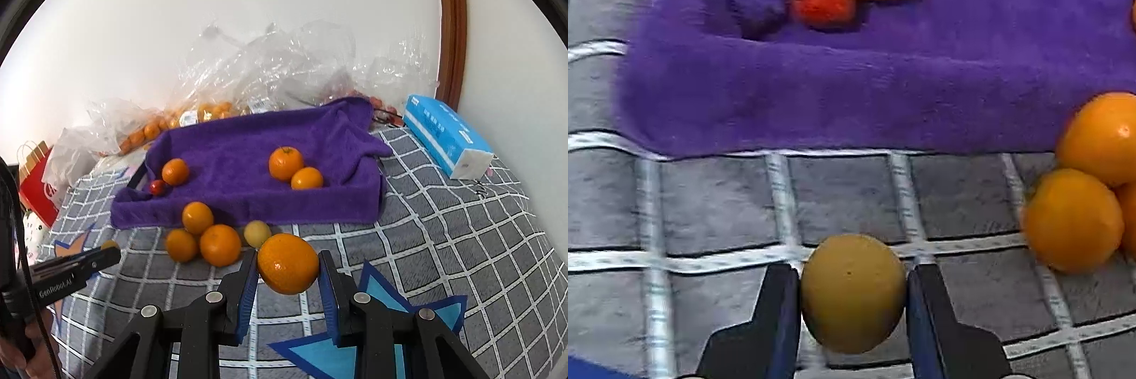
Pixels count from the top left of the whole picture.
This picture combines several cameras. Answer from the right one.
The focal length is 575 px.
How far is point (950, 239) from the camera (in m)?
0.181
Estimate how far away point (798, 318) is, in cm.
10.8
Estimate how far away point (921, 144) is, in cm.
19.3
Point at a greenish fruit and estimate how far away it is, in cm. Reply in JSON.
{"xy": [852, 291], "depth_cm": 10.7}
